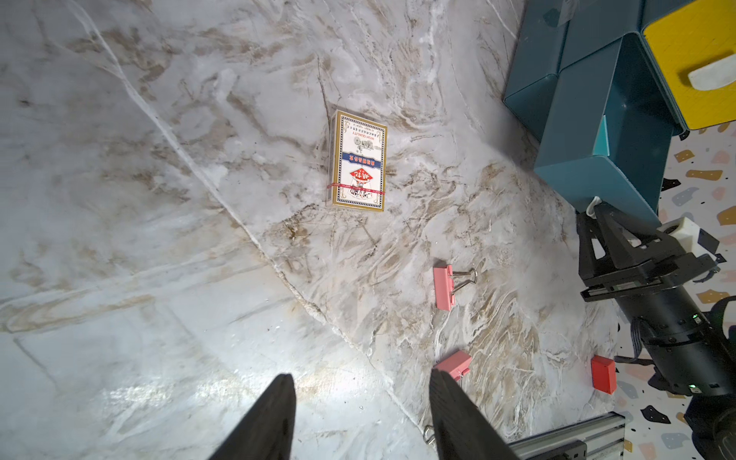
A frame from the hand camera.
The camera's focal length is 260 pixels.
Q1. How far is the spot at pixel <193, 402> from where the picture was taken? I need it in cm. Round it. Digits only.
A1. 21

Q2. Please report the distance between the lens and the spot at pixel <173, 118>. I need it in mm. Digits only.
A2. 205

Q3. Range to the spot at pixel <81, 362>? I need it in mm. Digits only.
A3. 179

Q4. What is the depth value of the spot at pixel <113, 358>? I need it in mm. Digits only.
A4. 187

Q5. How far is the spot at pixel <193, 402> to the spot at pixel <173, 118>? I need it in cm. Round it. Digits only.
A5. 21

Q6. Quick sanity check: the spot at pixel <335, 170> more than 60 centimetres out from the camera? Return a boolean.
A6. false

